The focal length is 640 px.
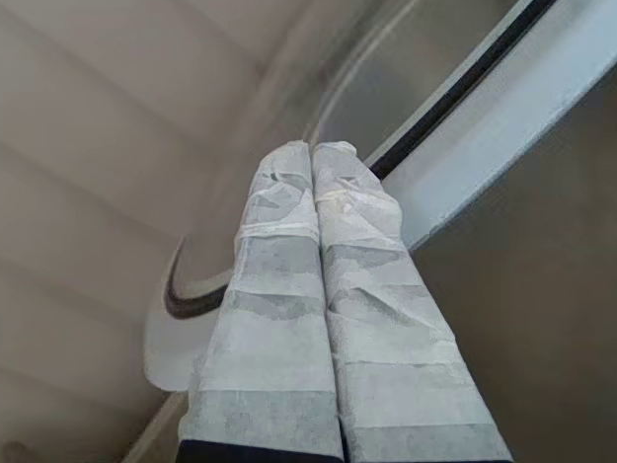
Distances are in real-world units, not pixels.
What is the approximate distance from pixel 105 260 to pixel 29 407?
0.129 metres

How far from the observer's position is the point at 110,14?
37.8 centimetres

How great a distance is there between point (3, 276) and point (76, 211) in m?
0.065

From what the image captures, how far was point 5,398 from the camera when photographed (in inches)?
17.89

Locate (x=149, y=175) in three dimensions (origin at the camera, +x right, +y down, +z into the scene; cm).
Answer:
(-11.0, -3.9, 43.5)

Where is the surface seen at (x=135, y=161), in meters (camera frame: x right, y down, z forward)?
(-0.117, -0.048, 0.426)

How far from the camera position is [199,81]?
423 mm

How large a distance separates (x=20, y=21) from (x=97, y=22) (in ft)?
0.146

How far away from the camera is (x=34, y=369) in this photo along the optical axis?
0.455m

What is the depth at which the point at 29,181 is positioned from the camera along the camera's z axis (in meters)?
0.396

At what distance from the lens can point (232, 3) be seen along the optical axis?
0.412 meters

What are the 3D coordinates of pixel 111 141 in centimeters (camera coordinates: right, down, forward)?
(-13.0, -5.9, 41.2)

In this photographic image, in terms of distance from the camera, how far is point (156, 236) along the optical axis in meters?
0.458

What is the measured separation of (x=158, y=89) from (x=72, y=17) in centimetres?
7.0

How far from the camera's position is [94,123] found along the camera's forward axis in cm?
40.1

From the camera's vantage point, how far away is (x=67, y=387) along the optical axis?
1.561 ft

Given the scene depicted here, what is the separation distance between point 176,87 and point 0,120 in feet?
0.368
